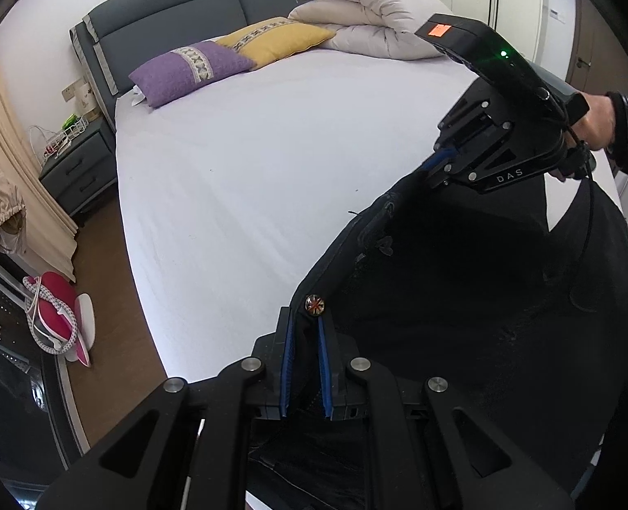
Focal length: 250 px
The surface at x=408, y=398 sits 6 cm from the camera.
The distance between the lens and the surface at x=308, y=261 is 28 cm.
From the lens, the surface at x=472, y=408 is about 5 cm away.
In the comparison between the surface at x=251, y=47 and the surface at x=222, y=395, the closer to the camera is the surface at x=222, y=395.
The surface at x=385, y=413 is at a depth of 5 cm.
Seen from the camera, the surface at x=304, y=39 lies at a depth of 78 cm.
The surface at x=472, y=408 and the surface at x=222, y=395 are 7 cm apart.
